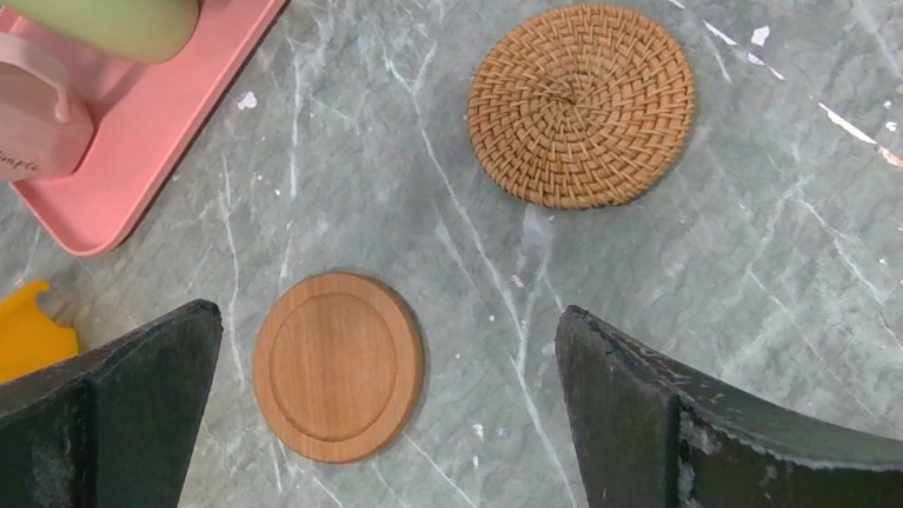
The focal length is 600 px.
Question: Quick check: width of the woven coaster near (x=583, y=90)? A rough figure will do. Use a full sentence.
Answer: To grasp the woven coaster near (x=583, y=90), the gripper must open about 98 mm.

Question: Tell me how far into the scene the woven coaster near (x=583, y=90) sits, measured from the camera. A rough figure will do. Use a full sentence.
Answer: Measured from the camera, the woven coaster near (x=583, y=90) is 266 mm away.

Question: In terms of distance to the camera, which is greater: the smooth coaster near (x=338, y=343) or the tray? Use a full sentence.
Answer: Between the smooth coaster near (x=338, y=343) and the tray, the greater distance from the camera belongs to the tray.

